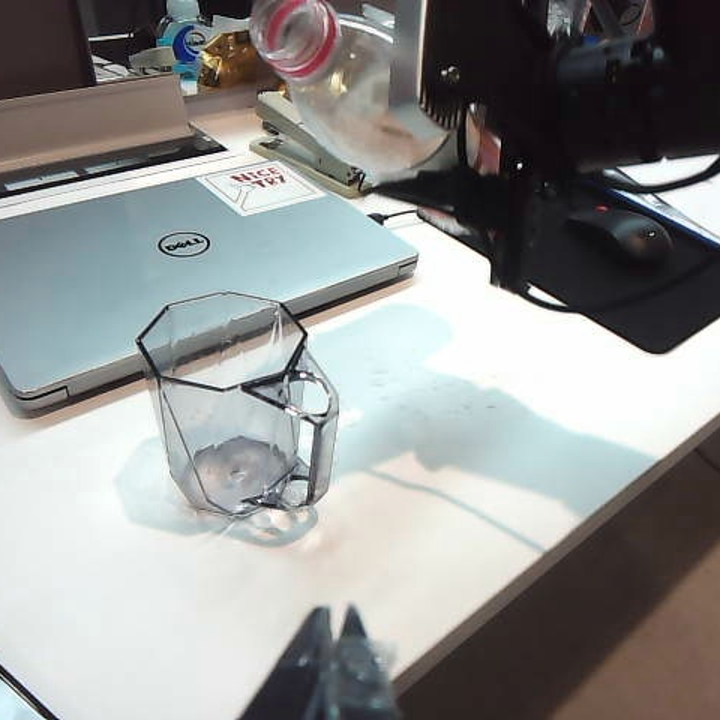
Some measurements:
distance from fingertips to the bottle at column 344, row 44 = 27.3 cm
